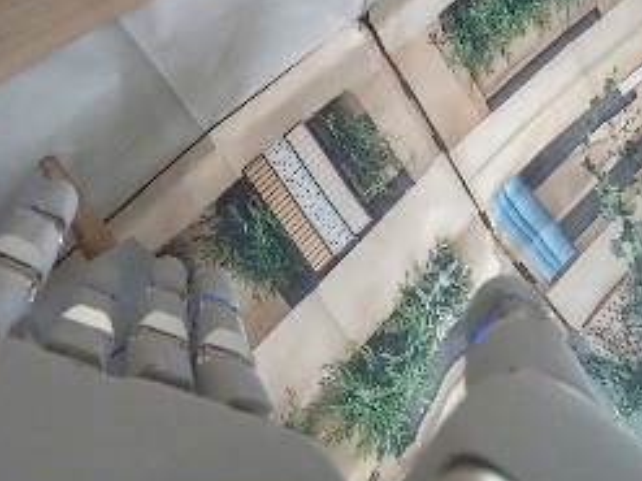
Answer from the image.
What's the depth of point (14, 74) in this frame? 52.9 cm
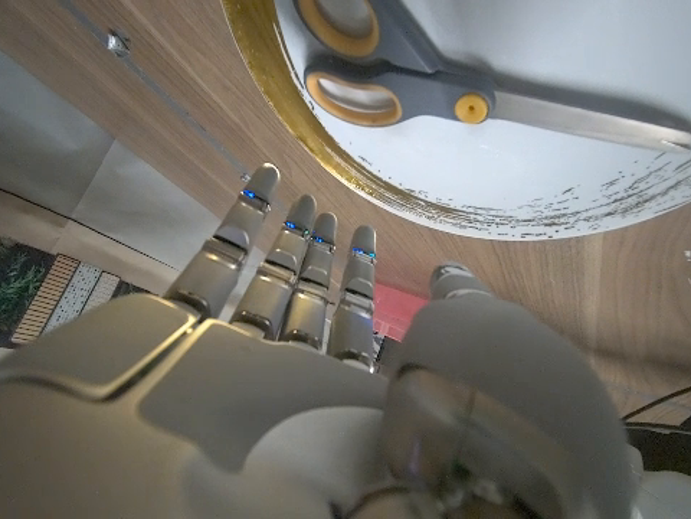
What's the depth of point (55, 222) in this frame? 49.2 cm
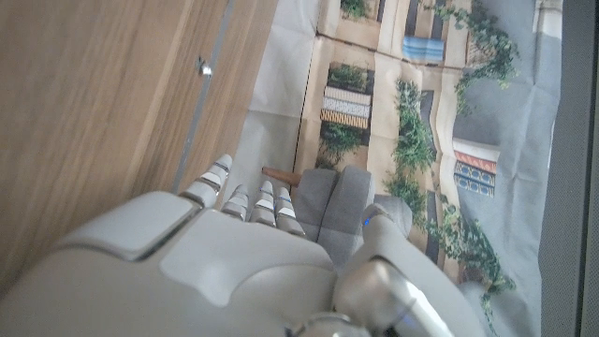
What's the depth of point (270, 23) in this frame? 54.9 cm
